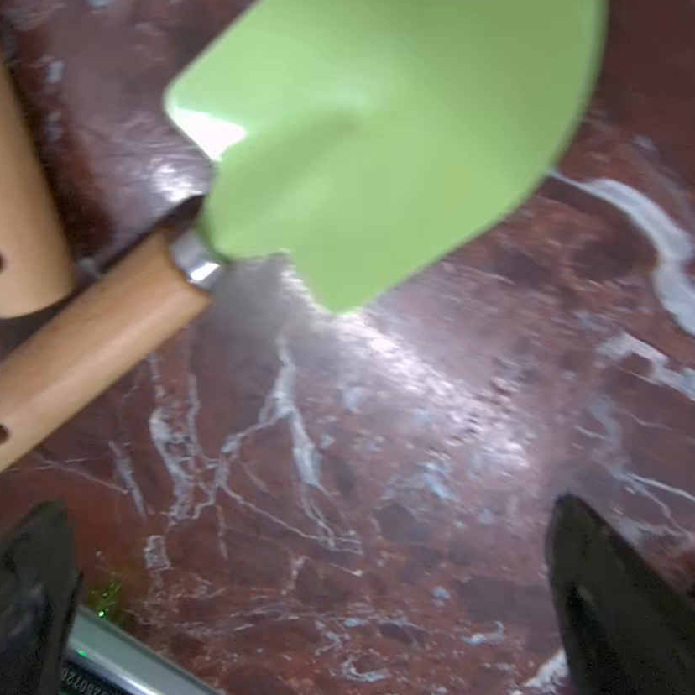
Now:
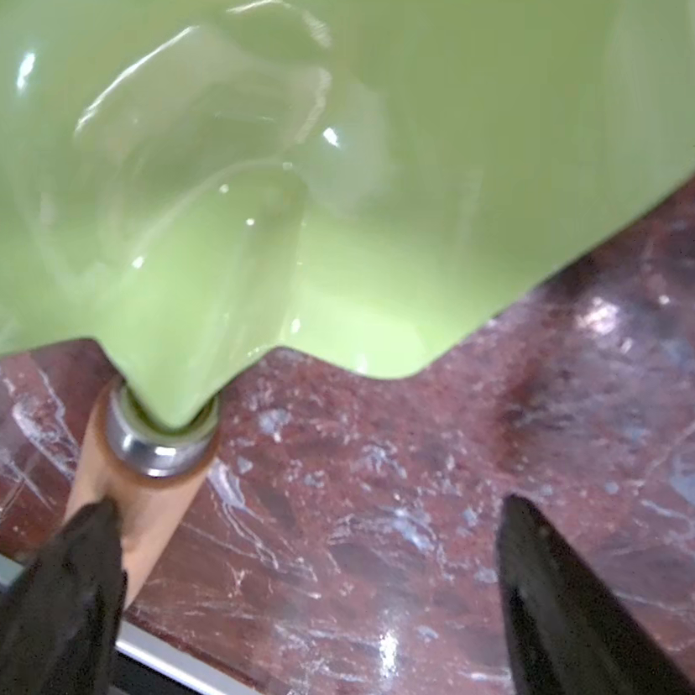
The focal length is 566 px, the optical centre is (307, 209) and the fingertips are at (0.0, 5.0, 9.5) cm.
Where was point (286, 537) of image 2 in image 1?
[345, 508]
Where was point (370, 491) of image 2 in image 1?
[413, 449]
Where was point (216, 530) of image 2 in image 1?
[288, 514]
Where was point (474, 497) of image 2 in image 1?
[481, 443]
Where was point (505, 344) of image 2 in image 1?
[500, 322]
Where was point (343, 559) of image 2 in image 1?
[385, 523]
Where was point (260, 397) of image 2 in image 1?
[349, 377]
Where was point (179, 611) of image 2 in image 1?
[230, 628]
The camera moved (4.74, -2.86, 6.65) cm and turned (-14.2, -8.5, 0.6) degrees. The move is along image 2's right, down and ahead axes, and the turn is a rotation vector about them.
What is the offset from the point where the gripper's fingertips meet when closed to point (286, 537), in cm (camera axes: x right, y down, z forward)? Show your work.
In image 1: (345, 508)
Lens distortion: small
With the camera's turn undone = (345, 508) rotated by (14.2, 8.5, -0.6) degrees = (426, 350)
Disparity in y = 350 − 537 = -187 px
Pixels from centre = 350 − 209 = 141 px
Depth = (focal length × move down − pixels from centre × move ahead) / disparity = (566 × (-2.86) − 141 × 6.65) / (-187) = (-1618.76 − 937.65) / (-187) = -2556.41 / (-187) = 13.7 cm
Right of the camera ≈ -0.5 cm
Down from the camera ≈ 7.4 cm
Offset = (right, down, depth) − fingertips = (-0.5, 7.4, 13.7) − (0.0, 5.0, 9.5) = (-0.5, 2.4, 4.2) cm
Between the fingers? no
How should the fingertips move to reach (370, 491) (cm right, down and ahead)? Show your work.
In image 1: (413, 449)
Lens distortion: small
With the camera's turn undone = (413, 449) rotated by (14.2, 8.5, -0.6) degrees = (494, 301)
Disparity in y = 301 − 491 = -190 px
Pixels from centre = 301 − 209 = 92 px
Depth = (focal length × move down − pixels from centre × move ahead) / disparity = (566 × (-2.86) − 92 × 6.65) / (-190) = (-1618.76 − 611.8) / (-190) = -2230.56 / (-190) = 11.7 cm
Right of the camera ≈ 1.3 cm
Down from the camera ≈ 5.5 cm
Offset = (right, down, depth) − fingertips = (1.3, 5.5, 11.7) − (0.0, 5.0, 9.5) = (1.3, 0.5, 2.2) cm
Between the fingers? no
